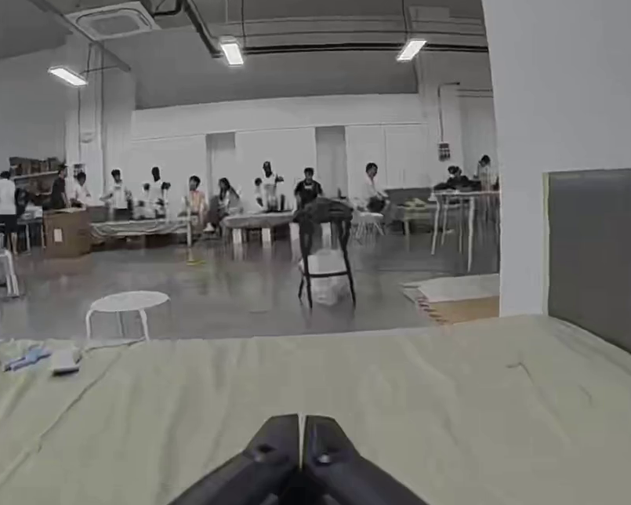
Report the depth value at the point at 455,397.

approx. 0.70 m

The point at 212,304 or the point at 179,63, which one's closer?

the point at 212,304

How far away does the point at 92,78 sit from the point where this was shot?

approx. 7.03 m

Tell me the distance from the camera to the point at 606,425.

approx. 0.54 m

